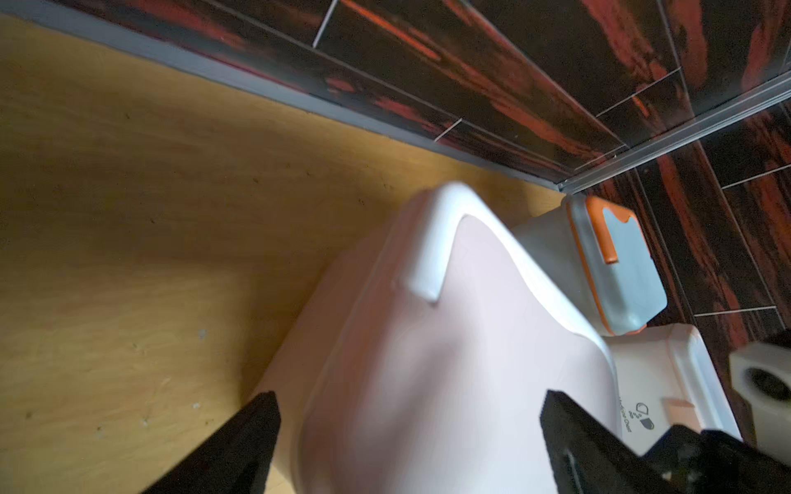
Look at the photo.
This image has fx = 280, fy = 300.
### remaining fingertip advance to the lid @ (627,289)?
Approx. 0.198 m.

